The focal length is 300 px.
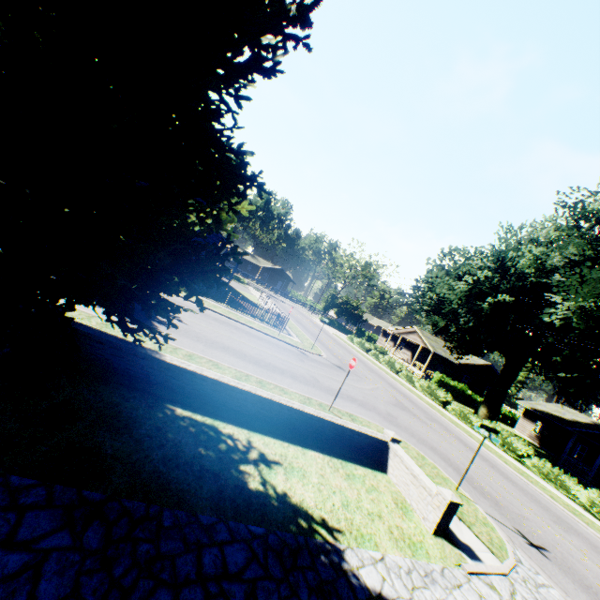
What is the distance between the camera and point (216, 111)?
4.34 m

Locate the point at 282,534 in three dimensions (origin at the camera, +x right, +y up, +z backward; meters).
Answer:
(-0.29, -3.95, -5.05)

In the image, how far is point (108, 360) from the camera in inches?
276

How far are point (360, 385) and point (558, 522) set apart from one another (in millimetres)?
10413

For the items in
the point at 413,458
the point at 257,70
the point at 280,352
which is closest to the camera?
the point at 257,70

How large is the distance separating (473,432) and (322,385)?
50.3 feet

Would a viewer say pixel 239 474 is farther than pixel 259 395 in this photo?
No

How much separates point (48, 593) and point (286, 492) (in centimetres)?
397

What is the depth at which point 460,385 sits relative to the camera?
131 feet

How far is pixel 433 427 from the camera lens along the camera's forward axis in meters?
18.3

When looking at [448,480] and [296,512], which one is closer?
[296,512]

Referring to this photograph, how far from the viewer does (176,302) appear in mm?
16906

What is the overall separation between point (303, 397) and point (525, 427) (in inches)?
1596

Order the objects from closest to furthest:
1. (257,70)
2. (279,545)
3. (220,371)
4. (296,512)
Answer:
1. (279,545)
2. (296,512)
3. (257,70)
4. (220,371)

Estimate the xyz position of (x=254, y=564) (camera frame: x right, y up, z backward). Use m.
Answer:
(-0.65, -3.80, -4.30)

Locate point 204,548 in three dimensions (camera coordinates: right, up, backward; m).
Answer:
(-1.32, -3.46, -4.17)

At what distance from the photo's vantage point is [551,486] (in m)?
18.1

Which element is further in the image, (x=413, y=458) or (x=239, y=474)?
(x=413, y=458)

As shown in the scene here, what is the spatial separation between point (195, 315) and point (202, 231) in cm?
1044

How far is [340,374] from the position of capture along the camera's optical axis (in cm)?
1972

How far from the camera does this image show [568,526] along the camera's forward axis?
12.8 m

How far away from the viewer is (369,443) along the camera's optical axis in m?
9.41

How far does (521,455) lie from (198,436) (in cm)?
2333
